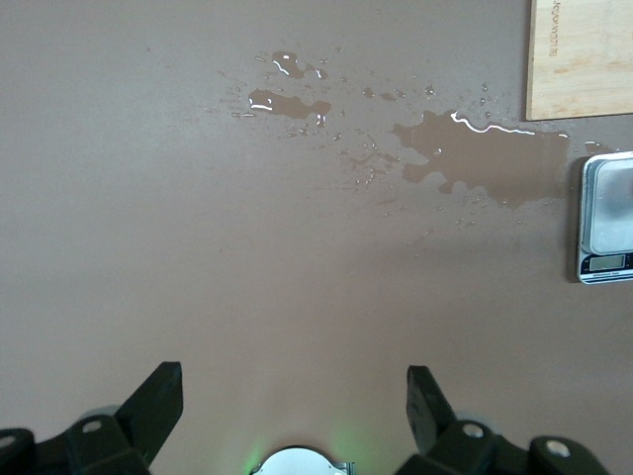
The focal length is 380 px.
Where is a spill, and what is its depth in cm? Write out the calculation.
Position in the image: (517, 163)
Edge pixels: (404, 145), (559, 174)
Span in the image = sqrt((559 - 404)^2 + (174 - 145)^2) = 158 px
Actual span ≈ 24.7 cm
Distance = focal length * actual span / span in the image = 380 * 24.7 / 158 = 59.4 cm
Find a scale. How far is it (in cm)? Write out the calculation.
Position in the image: (605, 239)
Edge pixels: (605, 154), (605, 281)
Span in the image = 281 - 154 = 127 px
Actual span ≈ 20.2 cm
Distance = focal length * actual span / span in the image = 380 * 20.2 / 127 = 60.4 cm
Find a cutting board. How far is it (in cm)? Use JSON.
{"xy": [581, 39], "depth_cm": 53.2}
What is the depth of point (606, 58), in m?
0.537
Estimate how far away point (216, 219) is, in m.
0.605
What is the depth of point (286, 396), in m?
0.681
